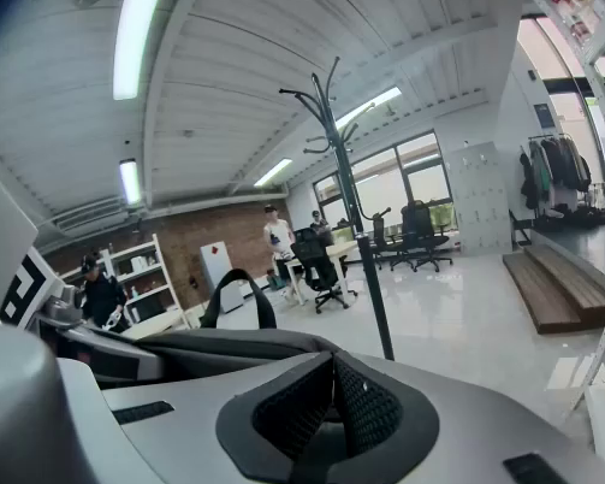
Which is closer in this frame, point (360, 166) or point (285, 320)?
point (285, 320)

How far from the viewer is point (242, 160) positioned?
136.72 inches

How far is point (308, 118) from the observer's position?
7.848 ft

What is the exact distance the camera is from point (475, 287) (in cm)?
141.6

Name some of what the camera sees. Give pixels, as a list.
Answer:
- backpack [200,346]

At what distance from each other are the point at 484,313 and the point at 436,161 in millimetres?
3147

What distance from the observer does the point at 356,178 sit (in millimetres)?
4337

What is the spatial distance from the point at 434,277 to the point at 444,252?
1040 millimetres

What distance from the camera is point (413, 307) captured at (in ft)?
5.28

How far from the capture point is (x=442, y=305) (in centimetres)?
141.9

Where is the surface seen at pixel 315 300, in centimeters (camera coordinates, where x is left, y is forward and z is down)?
(-19.4, 271.9, 90.6)

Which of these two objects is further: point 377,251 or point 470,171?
point 377,251

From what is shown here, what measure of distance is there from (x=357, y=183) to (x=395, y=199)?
1048mm

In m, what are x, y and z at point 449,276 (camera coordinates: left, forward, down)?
(-1.945, 1.912, 0.417)

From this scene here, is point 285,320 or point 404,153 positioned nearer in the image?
point 285,320

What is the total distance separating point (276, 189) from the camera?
17.896ft

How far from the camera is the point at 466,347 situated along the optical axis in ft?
2.66

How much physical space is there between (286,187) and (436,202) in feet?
13.32
